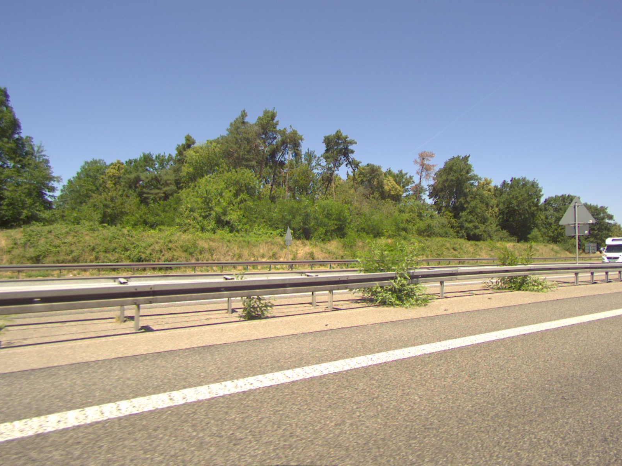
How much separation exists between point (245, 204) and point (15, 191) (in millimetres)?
21709

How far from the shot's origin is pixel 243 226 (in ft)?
119

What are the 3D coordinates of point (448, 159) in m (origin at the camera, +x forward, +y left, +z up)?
(79.02, -27.79, 14.27)

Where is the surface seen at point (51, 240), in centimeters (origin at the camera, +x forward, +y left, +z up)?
(2433, 1701, -48)

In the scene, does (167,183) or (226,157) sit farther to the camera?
(167,183)

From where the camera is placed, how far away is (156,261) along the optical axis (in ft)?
81.0

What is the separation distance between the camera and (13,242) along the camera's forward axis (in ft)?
76.0

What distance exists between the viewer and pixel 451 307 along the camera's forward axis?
321 inches

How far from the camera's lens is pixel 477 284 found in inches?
515

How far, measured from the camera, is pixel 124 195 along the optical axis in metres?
31.3

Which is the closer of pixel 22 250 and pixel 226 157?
pixel 22 250

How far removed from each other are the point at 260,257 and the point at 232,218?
9.08m

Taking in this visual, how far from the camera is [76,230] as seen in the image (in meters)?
26.3

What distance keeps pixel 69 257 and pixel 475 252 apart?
157 ft

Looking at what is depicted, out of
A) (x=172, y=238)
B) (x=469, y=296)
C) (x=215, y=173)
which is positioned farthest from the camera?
(x=215, y=173)

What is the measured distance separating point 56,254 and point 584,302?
26.5 meters

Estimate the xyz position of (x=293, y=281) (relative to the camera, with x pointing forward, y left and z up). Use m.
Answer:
(7.35, 0.35, -0.90)

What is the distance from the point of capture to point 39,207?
35.7m

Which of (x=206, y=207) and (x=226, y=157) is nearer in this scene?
(x=206, y=207)

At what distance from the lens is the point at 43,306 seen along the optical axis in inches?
193

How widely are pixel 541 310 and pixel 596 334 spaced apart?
1.80 meters

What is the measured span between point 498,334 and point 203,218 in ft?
101

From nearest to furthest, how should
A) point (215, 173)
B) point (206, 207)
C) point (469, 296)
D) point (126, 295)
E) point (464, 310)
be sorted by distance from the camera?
point (126, 295), point (464, 310), point (469, 296), point (206, 207), point (215, 173)
